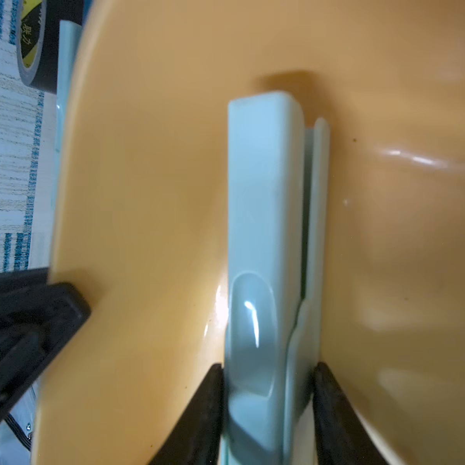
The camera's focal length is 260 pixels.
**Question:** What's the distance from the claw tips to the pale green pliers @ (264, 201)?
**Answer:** Estimated at 6.3 cm.

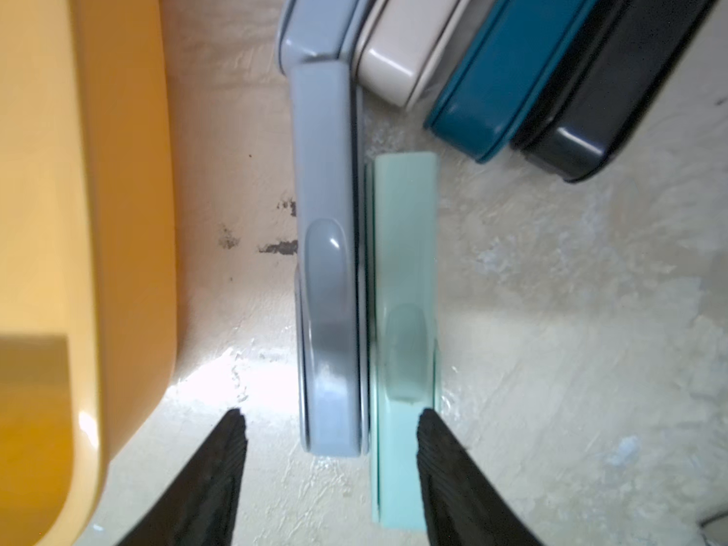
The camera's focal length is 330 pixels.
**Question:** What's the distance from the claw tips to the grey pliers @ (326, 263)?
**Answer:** Estimated at 5.2 cm.

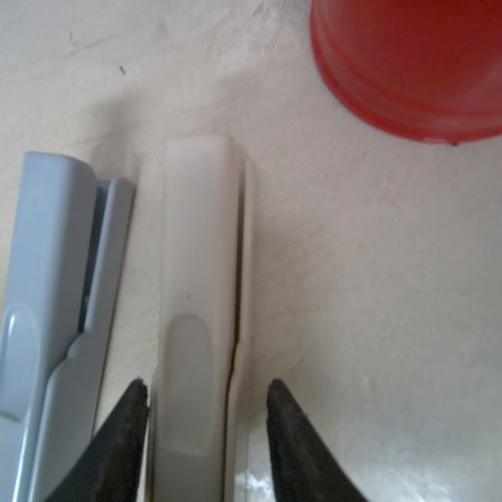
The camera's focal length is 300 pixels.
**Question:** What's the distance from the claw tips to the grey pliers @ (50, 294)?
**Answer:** Estimated at 6.1 cm.

